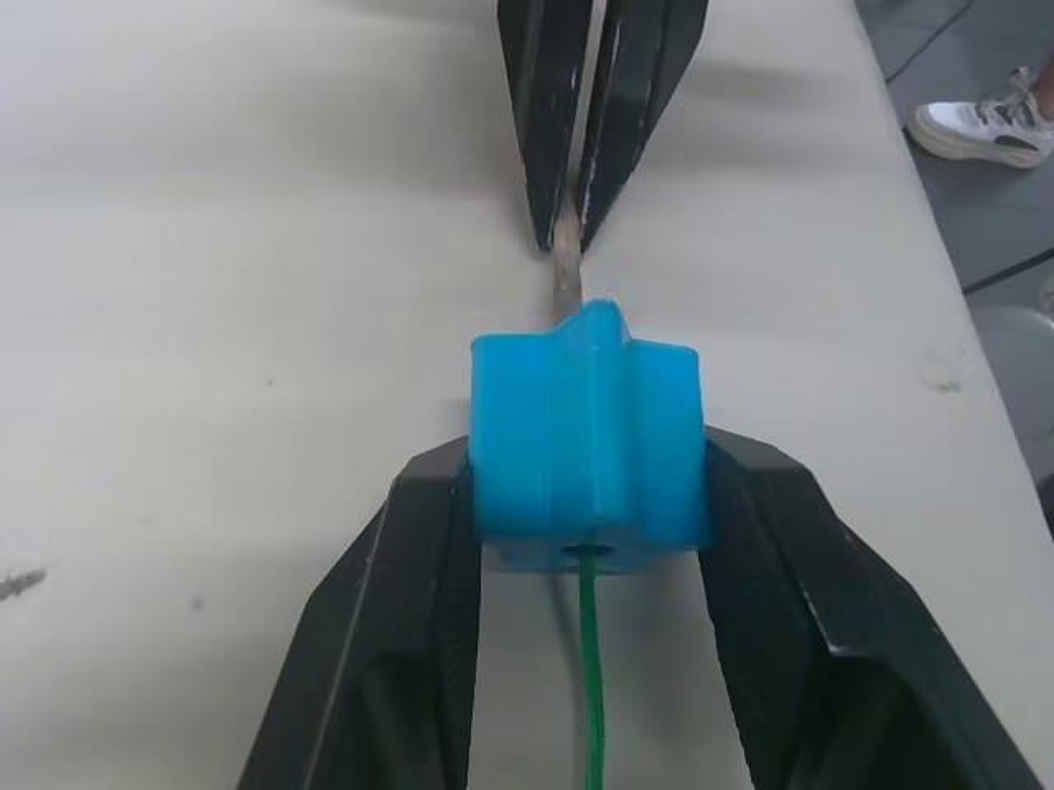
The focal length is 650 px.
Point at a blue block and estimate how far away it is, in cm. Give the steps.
Location: (587, 443)
Edges: (469, 444), (702, 432)
Apparent size = √((702 - 469)² + (444 - 432)²) = 233 px
Actual size ≈ 3.0 cm
Distance from the camera = focal length · actual size / apparent size = 650 · 3.0 / 233 = 8.4 cm
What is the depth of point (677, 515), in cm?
7.9
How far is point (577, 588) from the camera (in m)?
0.09
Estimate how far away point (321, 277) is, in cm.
11.3
